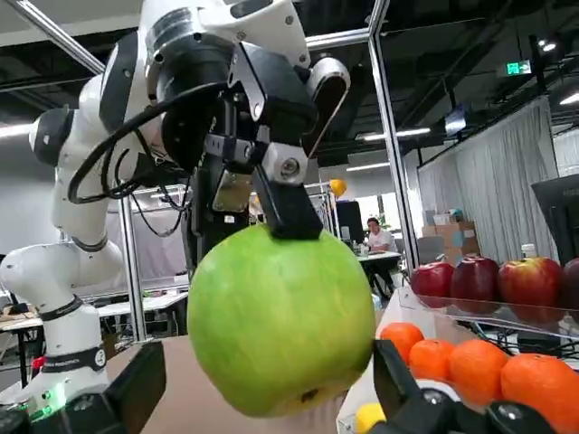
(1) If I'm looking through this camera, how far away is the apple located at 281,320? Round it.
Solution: 5 inches
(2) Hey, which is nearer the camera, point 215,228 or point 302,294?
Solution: point 302,294
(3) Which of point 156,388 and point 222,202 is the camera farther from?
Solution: point 222,202
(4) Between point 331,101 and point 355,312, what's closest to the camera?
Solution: point 355,312
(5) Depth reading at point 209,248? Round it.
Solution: 10 inches
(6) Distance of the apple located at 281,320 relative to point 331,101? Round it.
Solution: 7 inches
